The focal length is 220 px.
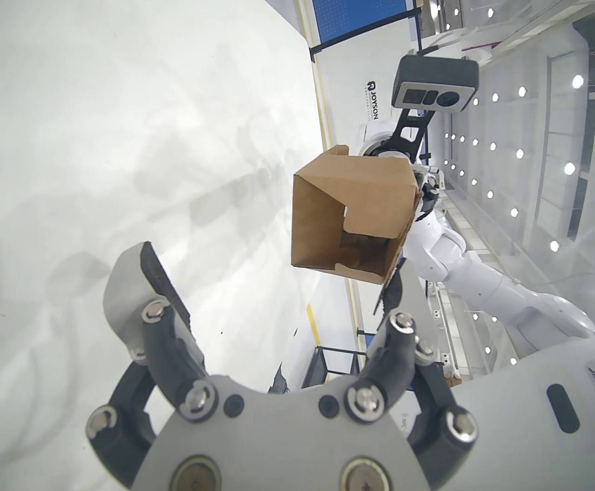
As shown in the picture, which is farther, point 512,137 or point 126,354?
point 512,137

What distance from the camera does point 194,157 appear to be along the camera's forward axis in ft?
0.746

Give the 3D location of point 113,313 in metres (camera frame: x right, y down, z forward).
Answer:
(-0.061, 0.023, 0.077)

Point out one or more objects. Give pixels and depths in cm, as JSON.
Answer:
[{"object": "carton", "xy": [353, 199], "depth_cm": 14.1}]

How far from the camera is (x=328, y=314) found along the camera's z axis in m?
2.649

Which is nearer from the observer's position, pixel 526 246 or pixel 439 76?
pixel 439 76

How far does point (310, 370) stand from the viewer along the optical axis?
203.7 cm

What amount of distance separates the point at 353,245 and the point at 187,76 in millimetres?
235

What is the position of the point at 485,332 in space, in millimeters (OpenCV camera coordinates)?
(3938, 1622, 4106)

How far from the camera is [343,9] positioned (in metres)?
2.164

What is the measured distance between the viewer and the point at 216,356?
0.823 feet

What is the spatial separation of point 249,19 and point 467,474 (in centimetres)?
73.1

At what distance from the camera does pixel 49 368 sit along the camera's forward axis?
0.386ft

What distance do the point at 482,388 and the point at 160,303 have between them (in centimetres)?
50.8

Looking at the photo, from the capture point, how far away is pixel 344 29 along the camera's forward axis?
223.6 centimetres

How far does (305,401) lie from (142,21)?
0.289m

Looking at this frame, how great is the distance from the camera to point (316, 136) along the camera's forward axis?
60.8cm

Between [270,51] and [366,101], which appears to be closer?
[270,51]
